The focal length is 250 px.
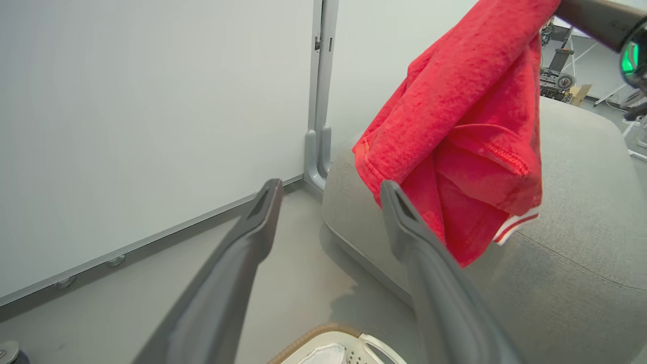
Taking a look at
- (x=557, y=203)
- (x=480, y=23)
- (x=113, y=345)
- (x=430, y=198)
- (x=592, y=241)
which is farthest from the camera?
(x=113, y=345)

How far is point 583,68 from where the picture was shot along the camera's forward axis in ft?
6.485

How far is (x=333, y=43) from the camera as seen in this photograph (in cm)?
64.2

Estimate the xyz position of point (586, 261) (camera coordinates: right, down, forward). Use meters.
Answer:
(0.317, 0.105, 0.278)

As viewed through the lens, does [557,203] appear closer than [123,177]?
Yes

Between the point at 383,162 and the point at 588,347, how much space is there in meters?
0.358

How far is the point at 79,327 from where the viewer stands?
432 mm

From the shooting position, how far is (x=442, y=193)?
223mm

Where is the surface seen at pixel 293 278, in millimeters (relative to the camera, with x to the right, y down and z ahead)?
(-66, 241, 568)

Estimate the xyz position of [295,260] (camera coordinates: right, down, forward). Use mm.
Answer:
(-64, 213, 611)

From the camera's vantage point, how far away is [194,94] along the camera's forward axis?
0.473 meters

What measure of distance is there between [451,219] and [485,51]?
5.40 inches

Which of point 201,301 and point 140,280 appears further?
point 140,280

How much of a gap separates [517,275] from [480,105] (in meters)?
0.259

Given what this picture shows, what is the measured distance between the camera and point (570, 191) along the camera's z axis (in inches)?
13.42

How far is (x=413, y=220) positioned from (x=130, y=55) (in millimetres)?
488

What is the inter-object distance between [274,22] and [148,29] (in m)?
0.237

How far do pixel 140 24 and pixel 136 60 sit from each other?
55 mm

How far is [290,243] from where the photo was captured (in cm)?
65.0

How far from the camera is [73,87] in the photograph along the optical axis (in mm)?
348

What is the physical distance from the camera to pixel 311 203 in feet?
2.594

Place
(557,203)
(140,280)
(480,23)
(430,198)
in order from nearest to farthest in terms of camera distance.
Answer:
1. (480,23)
2. (430,198)
3. (557,203)
4. (140,280)

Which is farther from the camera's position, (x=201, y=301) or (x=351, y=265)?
(x=351, y=265)
